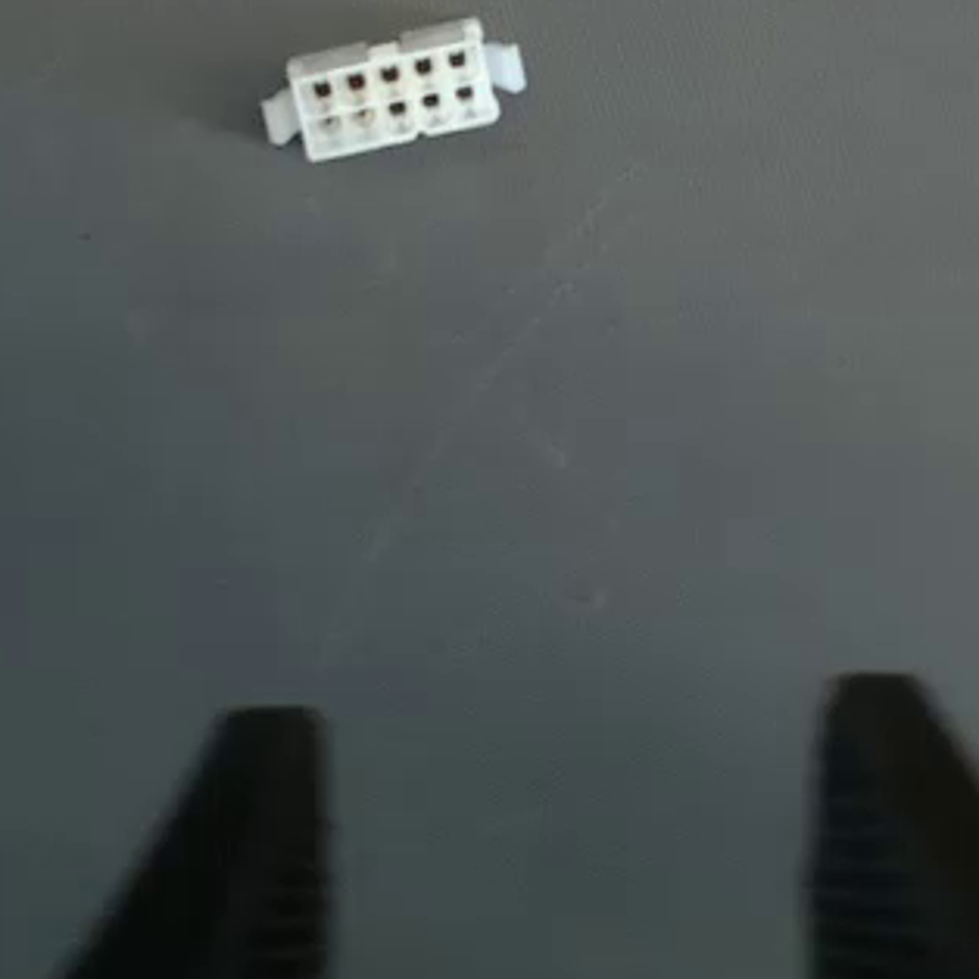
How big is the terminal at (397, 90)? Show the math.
True span ≈ 3.3 cm
Opposite edges: (267, 119), (520, 63)
Apparent span = √((520 − 267)² + (119 − 63)²) = 259 px
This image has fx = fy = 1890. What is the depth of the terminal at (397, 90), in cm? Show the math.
Depth = focal length × true span / apparent span = 1890 × 3.3 / 259 = 24.1 cm
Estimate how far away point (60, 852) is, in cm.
26.1
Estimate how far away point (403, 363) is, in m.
0.251
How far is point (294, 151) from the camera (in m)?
0.245
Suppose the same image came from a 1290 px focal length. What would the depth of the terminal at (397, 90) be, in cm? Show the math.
Depth = focal length × true span / apparent span = 1290 × 3.3 / 259 = 16.4 cm
